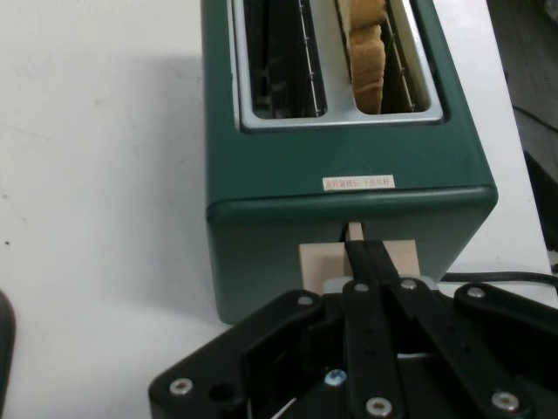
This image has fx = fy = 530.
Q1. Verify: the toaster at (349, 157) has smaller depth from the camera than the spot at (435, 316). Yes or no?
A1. no

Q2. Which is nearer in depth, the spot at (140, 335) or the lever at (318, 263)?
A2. The lever at (318, 263) is nearer.

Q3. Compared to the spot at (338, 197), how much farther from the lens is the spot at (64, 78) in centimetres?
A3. Approximately 23.1 centimetres.

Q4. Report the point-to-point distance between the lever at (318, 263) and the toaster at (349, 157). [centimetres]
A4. About 5.0 centimetres, straight-line.

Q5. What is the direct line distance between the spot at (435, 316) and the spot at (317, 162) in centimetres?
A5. Roughly 10.9 centimetres in a straight line.

